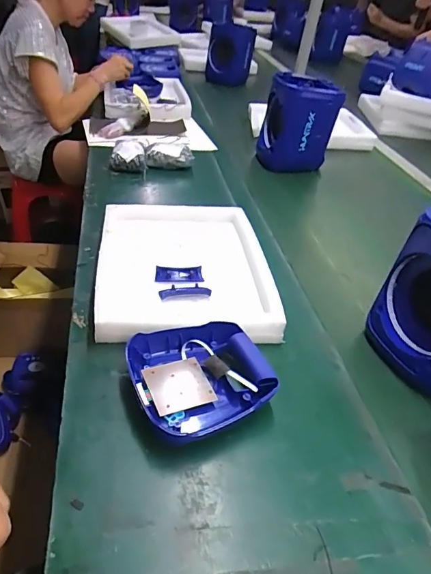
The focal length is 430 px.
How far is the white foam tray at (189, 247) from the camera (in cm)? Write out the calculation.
Edge pixels: (93, 299), (281, 299)
Actual span: about 33.6 cm
Span in pixels = 281 - 93 = 188 px
Depth = focal length * actual span / span in pixels = 430 * 33.6 / 188 = 76.9 cm
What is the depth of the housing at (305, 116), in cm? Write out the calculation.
Edge pixels: (311, 77), (287, 172)
Actual span: about 26.9 cm
Span in pixels = sqrt((311 - 287)^2 + (172 - 77)^2) = 98 px
Depth = focal length * actual span / span in pixels = 430 * 26.9 / 98 = 118.0 cm
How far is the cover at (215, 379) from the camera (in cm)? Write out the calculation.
Edge pixels: (138, 402), (262, 353)
Actual span: about 17.6 cm
Span in pixels = sqrt((262 - 138)^2 + (402 - 353)^2) = 133 px
Depth = focal length * actual span / span in pixels = 430 * 17.6 / 133 = 56.9 cm
